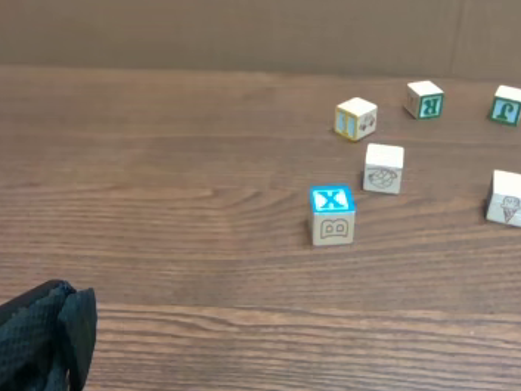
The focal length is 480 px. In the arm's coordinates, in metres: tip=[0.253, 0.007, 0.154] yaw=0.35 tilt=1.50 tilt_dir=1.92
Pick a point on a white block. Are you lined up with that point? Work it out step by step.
White block: at (383, 155)
Going straight down, the gripper lands: below the image
Error right in the image ≈ 0.062 m
Error up in the image ≈ 0.273 m
Image right, in the arm's axes = (cos(yaw), sin(yaw)) = (cos(0.35), sin(0.35)) = (0.939, 0.343)
Image up, in the arm's axes = (-sin(yaw), cos(yaw)) = (-0.343, 0.939)
Move = error right · image right + error up · image up = 0.062 · (0.939, 0.343) + 0.273 · (-0.343, 0.939) = (-0.035, 0.278) m
Goal = tip + move = (0.253, 0.007) + (-0.035, 0.278) = (0.218, 0.285) m
Distance to move = √((-0.035)² + 0.278²) = 0.280 m
Lined up (within 0.02 m)? 0.280 ≥ 0.02, so no
